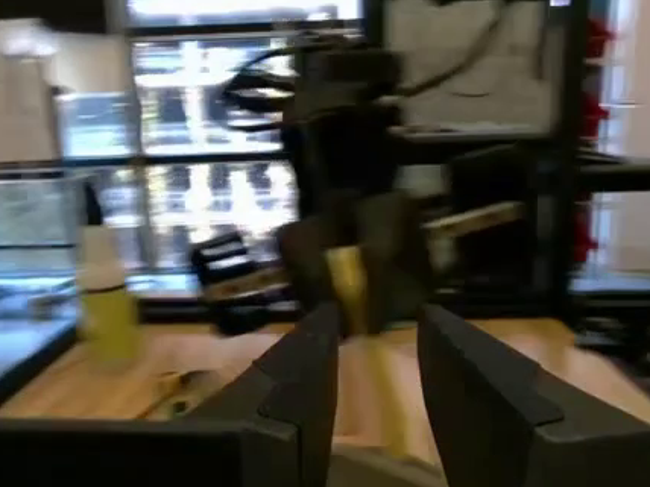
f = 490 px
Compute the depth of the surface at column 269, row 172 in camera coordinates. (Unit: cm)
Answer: Approx. 349 cm
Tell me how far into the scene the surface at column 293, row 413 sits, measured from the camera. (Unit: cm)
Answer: Approx. 6 cm
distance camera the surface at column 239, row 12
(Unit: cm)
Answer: Approx. 335 cm
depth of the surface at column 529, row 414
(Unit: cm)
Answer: Approx. 6 cm
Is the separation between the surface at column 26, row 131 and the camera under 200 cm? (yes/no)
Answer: No
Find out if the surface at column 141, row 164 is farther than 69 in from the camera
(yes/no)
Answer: Yes
